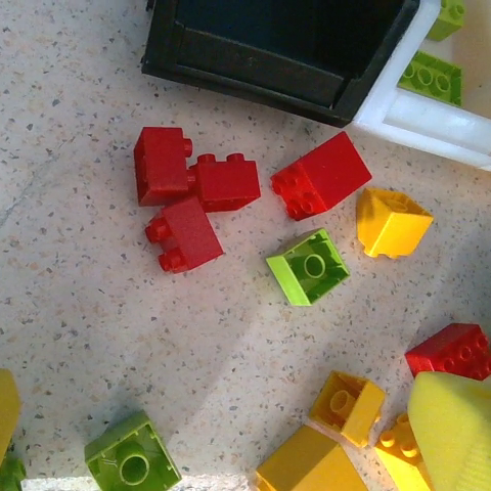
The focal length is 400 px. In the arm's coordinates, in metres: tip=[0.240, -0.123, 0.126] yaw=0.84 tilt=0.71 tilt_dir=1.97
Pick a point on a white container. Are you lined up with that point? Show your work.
White container: at (437, 127)
Spot straight below the gripper: (132, 346)
Error right in the image ~ 0.169 m
Error up in the image ~ 0.127 m
Image right, in the arm's axes = (cos(yaw), sin(yaw)) = (cos(0.84), sin(0.84)) = (0.667, 0.745)
Image up, in the arm's axes = (-sin(yaw), cos(yaw)) = (-0.745, 0.667)
Move = error right * image right + error up * image up = 0.169 * (0.667, 0.745) + 0.127 * (-0.745, 0.667) = (0.018, 0.211) m
New position = tip + move = (0.240, -0.123) + (0.018, 0.211) = (0.258, 0.088) m
Distance to move = sqrt(0.018**2 + 0.211**2) = 0.212 m
Lined up (within 0.02 m)? 0.212 >= 0.02, so no
